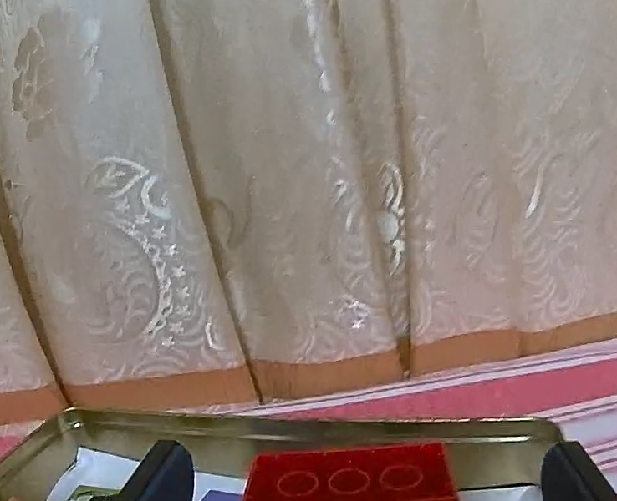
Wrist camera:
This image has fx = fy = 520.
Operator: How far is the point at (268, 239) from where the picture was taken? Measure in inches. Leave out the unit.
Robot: 14.1
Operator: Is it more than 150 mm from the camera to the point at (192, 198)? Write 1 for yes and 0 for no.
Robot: 1
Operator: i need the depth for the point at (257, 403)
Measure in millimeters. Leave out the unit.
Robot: 379
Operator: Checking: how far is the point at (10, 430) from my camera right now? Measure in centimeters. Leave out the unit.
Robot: 36.6
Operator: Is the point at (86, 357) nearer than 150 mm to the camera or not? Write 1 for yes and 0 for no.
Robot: 0
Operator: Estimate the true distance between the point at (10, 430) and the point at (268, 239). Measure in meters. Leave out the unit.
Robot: 0.277
